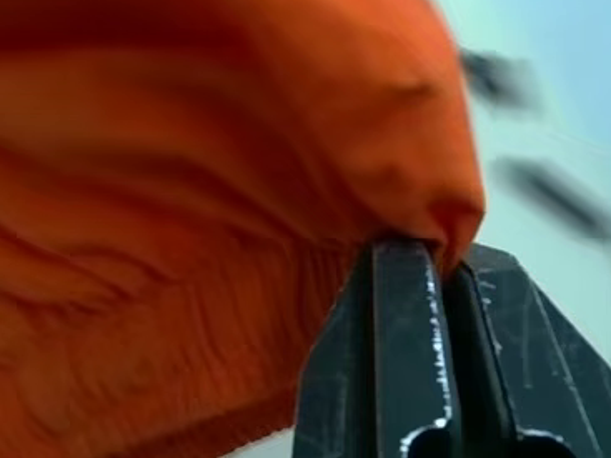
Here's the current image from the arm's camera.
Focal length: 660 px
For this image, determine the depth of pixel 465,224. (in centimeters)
8 cm
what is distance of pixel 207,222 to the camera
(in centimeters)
11 cm
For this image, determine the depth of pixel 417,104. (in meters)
0.08 m
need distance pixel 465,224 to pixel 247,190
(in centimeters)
4 cm
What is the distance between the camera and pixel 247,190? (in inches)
4 in
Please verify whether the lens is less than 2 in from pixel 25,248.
No
